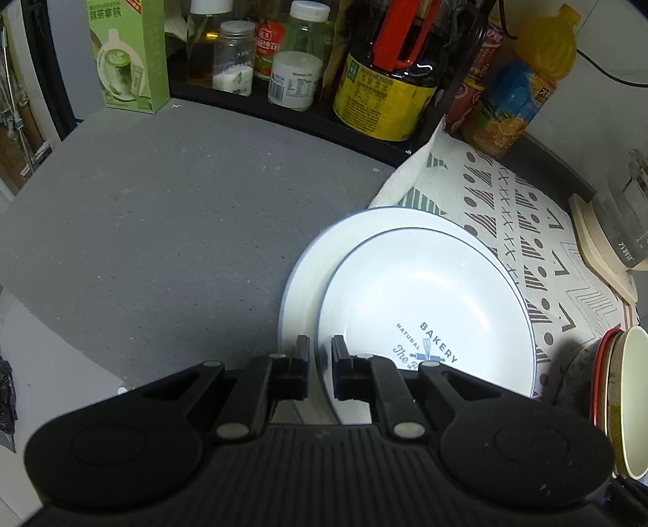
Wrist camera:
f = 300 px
**How do the surface at (498, 464) and the surface at (360, 156) compare, which is closer to the camera? Tell me briefly.**
The surface at (498, 464) sits closer.

**How far would I have to move to get from the surface at (498, 464) to the surface at (360, 156) in a straight line? Tell me briefly.**
About 12.3 inches, straight-line.

**Quick one: how much further out is the surface at (490, 141) than the surface at (377, 223)? Tell me briefly.**
I'd say 6.0 inches.

**Please determine whether the surface at (368, 346) is closer to the camera than the surface at (323, 97).**
yes

**Estimate the distance between the camera and the surface at (287, 42). Tell me briefly.**
It's 9.9 inches away.

